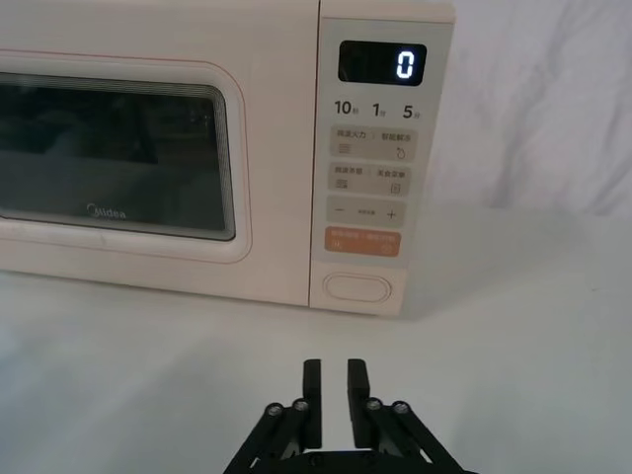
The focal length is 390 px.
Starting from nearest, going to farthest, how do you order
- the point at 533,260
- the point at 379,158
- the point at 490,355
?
the point at 379,158
the point at 490,355
the point at 533,260

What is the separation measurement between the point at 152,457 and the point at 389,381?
0.565 feet

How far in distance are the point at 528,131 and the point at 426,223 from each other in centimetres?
23.2

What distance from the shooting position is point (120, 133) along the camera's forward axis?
0.950 ft

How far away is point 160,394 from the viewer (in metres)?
0.28

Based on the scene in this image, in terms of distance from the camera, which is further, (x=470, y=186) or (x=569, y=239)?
(x=470, y=186)

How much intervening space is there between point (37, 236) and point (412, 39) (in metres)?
0.35

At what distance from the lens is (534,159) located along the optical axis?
59.8cm

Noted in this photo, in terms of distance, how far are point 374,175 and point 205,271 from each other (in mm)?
171

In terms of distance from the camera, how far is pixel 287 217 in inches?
11.97

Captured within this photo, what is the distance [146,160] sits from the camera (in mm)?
300

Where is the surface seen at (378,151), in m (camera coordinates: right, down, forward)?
(0.043, -0.060, 0.267)

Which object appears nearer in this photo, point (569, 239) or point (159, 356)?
point (159, 356)

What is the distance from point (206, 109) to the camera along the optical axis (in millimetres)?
271

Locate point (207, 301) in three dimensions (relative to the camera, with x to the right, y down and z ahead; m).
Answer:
(-0.102, 0.059, 0.368)

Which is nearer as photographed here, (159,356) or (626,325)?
(159,356)

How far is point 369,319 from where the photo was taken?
35.7cm

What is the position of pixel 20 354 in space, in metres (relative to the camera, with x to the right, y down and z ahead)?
(-0.236, 0.091, 0.307)

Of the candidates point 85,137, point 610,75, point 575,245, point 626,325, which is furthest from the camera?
point 610,75

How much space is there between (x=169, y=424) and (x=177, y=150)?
19.5cm

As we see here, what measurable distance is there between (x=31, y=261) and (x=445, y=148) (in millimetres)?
556

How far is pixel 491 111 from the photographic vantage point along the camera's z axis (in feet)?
1.87

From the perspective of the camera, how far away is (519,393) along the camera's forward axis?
0.29m
